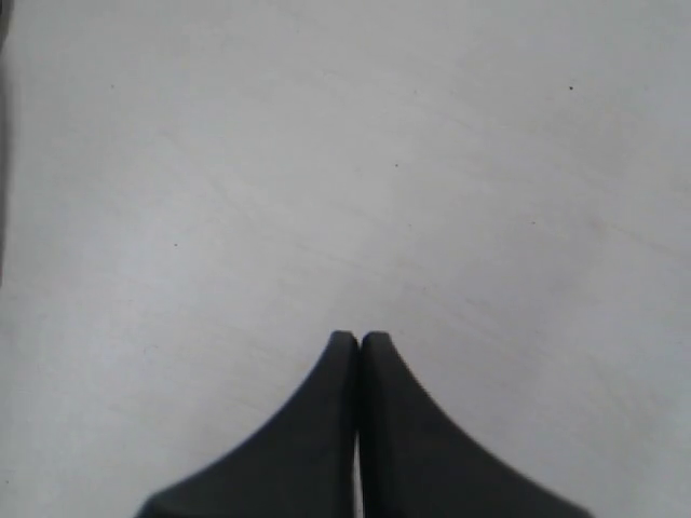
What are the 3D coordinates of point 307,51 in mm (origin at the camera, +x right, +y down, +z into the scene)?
(-16, -81, 232)

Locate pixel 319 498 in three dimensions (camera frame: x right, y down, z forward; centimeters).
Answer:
(-0.3, 2.8, 5.7)

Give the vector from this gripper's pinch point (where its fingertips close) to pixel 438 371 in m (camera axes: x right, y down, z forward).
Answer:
(0.037, 0.021, 0.095)

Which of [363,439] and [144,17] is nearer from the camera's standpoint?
[363,439]

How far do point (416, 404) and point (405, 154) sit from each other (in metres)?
0.159

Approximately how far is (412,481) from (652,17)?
0.282 metres

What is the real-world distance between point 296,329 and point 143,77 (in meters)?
0.120

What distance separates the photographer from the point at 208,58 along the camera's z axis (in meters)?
0.225

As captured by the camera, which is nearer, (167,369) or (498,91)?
(167,369)

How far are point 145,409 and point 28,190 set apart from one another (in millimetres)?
94

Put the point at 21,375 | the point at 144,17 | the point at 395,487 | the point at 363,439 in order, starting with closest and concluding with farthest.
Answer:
the point at 395,487 < the point at 363,439 < the point at 21,375 < the point at 144,17

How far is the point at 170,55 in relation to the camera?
0.223 m

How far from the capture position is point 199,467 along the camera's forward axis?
19.6 centimetres

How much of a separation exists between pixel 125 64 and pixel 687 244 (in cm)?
25.6

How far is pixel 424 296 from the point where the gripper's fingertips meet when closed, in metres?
0.105

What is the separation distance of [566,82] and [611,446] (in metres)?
0.160

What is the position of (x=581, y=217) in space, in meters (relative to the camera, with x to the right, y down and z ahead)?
(0.105, -0.009, 0.238)

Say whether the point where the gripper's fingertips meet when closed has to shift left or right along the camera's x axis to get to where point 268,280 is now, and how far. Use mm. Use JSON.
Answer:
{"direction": "left", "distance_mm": 32}

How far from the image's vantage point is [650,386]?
8.98 inches

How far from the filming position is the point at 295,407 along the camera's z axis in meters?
0.083

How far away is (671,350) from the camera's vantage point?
23.3 centimetres

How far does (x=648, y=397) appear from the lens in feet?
0.745

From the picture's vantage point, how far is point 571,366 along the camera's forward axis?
0.224m

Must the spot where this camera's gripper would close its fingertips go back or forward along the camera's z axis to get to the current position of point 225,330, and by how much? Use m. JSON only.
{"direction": "forward", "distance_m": 0.086}

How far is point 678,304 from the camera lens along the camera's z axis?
23.7cm

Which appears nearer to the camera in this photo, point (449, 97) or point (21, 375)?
point (21, 375)

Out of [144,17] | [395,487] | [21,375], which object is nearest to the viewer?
[395,487]
